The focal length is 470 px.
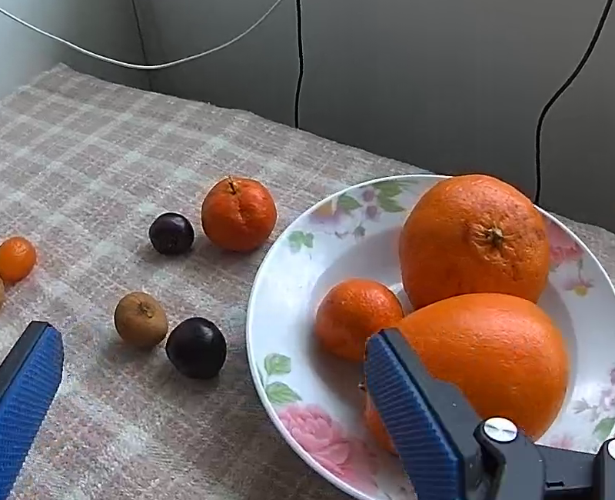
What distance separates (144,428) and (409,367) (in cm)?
13.9

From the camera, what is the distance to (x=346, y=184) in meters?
0.30

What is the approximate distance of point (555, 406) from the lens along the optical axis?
0.14m

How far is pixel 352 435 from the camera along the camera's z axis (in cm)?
17.2

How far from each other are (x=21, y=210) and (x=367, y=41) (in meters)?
0.33

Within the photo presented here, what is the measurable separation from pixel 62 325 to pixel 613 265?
1.076 ft

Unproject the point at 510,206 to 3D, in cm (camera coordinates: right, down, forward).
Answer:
(8.9, -1.7, 19.3)

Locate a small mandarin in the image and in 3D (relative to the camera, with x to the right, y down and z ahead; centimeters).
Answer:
(354,318), at (1.9, 2.7, 18.9)

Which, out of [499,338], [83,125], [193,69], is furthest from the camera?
[193,69]

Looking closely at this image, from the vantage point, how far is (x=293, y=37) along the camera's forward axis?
1.410 ft

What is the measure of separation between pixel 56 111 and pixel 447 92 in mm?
357

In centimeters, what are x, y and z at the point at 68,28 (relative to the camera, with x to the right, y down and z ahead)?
(-26.4, -25.2, 44.4)

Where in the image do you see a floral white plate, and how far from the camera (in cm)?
[286, 291], 21.3 cm

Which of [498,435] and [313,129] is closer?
[498,435]

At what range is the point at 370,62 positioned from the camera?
413mm

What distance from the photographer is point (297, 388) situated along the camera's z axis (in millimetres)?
181

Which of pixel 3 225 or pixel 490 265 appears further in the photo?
pixel 3 225

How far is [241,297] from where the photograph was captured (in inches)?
9.57

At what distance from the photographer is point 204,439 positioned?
18.8 cm
